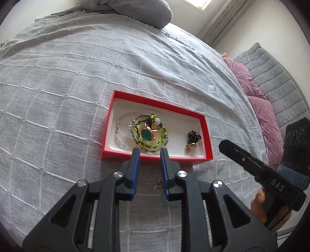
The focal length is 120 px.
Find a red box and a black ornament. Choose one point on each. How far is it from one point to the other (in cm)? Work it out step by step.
Red box: pixel (155, 103), depth: about 19.4 cm
Black ornament: pixel (194, 135), depth: about 19.4 cm
Offset in the image plane: about 8.7 cm
Depth offset = 19.4 - 19.4 = 0.0 cm
Straight-line distance = sqrt(offset in the image plane^2 + depth offset^2) = sqrt(8.7^2 + 0.0^2) = 8.7 cm
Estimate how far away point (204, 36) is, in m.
1.715
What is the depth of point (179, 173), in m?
0.079
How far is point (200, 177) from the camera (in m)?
0.223
